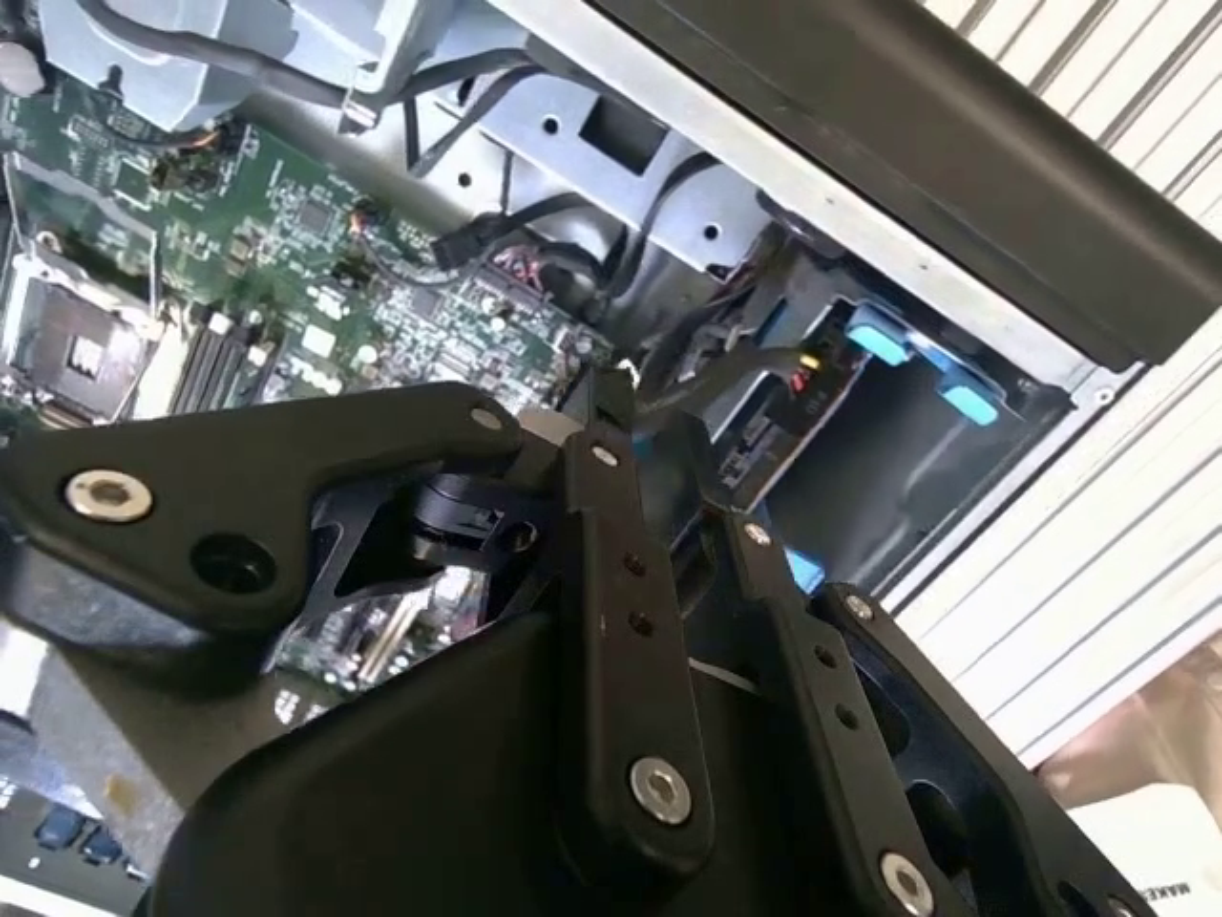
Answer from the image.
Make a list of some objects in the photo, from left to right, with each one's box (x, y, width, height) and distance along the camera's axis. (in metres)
- green motherboard: [0, 78, 607, 335]; 0.344 m
- black cable: [74, 0, 272, 109]; 0.199 m
- black cable: [86, 92, 134, 59]; 0.312 m
- black cable: [399, 48, 136, 51]; 0.215 m
- black cable: [411, 65, 135, 115]; 0.226 m
- black cable: [432, 193, 160, 76]; 0.308 m
- black cable: [535, 241, 70, 46]; 0.324 m
- black cable: [607, 153, 113, 145]; 0.256 m

